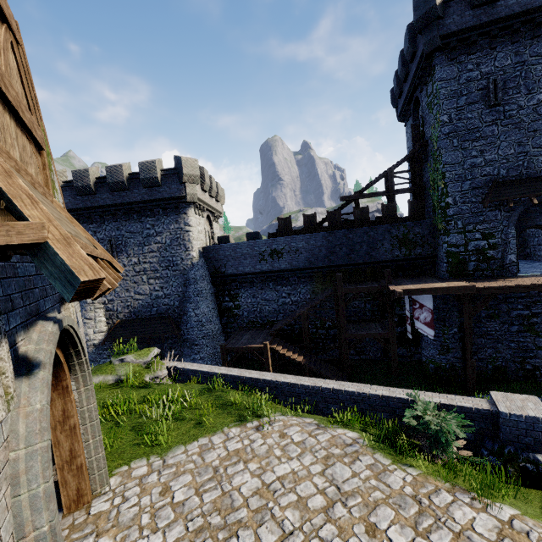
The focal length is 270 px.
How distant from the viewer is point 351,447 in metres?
6.12

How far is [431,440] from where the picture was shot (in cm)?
628

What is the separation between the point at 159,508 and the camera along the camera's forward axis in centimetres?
510

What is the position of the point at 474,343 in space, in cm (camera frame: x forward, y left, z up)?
(1645, -1237, -440)

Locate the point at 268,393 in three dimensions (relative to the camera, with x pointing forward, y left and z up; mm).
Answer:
(9953, 78, -4494)

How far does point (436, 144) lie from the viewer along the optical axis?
1728 centimetres

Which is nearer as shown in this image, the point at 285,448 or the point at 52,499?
the point at 52,499

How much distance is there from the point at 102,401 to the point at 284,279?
49.3 ft

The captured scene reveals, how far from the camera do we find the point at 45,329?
3.47 m

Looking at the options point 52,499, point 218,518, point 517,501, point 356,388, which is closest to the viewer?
point 52,499

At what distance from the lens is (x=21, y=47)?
4.92m

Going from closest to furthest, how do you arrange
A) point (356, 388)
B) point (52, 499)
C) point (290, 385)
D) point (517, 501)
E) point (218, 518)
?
point (52, 499), point (218, 518), point (517, 501), point (356, 388), point (290, 385)

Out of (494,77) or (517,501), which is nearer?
(517,501)

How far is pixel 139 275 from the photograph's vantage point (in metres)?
21.6

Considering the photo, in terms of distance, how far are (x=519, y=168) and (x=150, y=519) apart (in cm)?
2245

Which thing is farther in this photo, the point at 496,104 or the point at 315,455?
the point at 496,104

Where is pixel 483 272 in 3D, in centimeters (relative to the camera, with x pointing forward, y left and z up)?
(1680, -1315, -8)

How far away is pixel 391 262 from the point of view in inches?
789

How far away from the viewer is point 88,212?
68.7ft

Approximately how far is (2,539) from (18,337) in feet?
5.93

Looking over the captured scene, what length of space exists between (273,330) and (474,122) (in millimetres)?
18069

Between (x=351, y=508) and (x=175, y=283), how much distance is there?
19338 mm

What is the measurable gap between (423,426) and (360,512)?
240 cm
